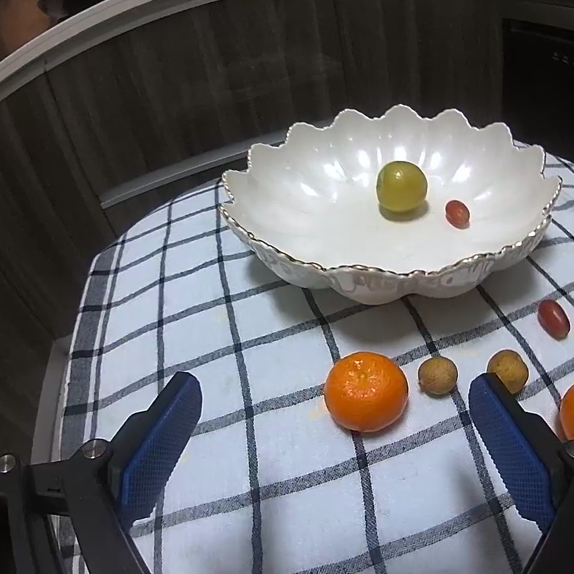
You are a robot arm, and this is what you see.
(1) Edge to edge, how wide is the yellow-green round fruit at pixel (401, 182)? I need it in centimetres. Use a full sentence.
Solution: The true width of the yellow-green round fruit at pixel (401, 182) is 4.5 centimetres.
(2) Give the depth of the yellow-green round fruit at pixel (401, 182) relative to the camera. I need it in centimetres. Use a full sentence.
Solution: The camera is separated from the yellow-green round fruit at pixel (401, 182) by 29.3 centimetres.
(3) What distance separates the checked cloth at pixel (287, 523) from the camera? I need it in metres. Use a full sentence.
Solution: The checked cloth at pixel (287, 523) lies at roughly 0.149 metres from the camera.
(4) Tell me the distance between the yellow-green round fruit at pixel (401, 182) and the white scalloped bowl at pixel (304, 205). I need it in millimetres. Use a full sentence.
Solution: The Euclidean distance from the yellow-green round fruit at pixel (401, 182) to the white scalloped bowl at pixel (304, 205) measures 103 millimetres.
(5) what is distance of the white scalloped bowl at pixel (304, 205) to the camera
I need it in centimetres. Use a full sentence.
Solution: The camera sees the white scalloped bowl at pixel (304, 205) at a depth of 34.8 centimetres.
